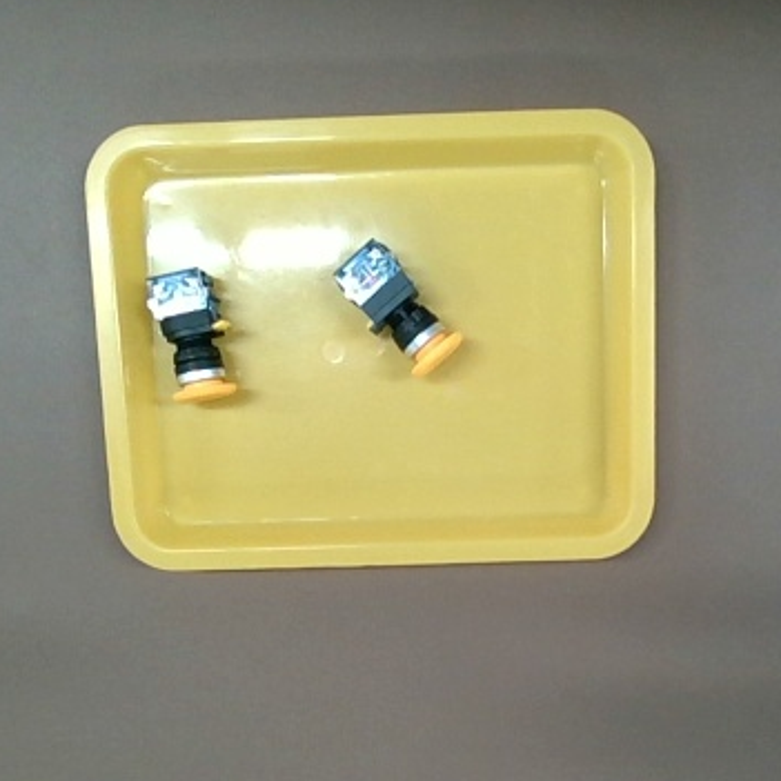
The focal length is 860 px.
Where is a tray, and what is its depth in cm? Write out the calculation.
Location: (515, 455)
Endpoints: (98, 348), (652, 332)
Size in the image = sqrt((652 - 98)**2 + (348 - 332)**2) = 554 px
Real size ~ 33.4 cm
Distance from the camera = focal length * real size / size in the image = 860 * 33.4 / 554 = 51.8 cm
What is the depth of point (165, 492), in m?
0.556
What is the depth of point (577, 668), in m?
0.568
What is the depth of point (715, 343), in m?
0.538
